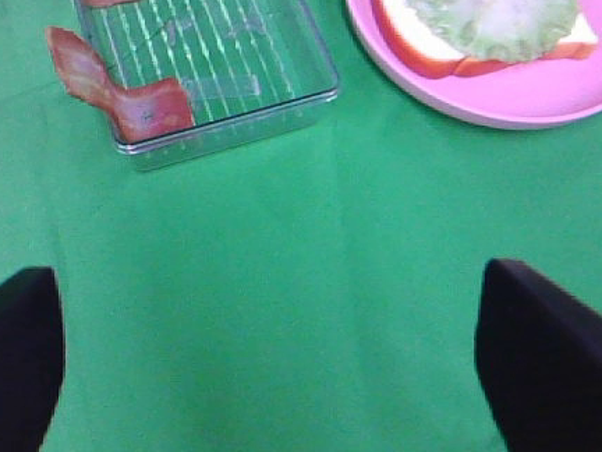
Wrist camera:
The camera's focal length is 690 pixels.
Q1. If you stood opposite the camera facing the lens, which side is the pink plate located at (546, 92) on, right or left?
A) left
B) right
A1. A) left

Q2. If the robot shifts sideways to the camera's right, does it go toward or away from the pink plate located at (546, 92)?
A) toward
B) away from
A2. A) toward

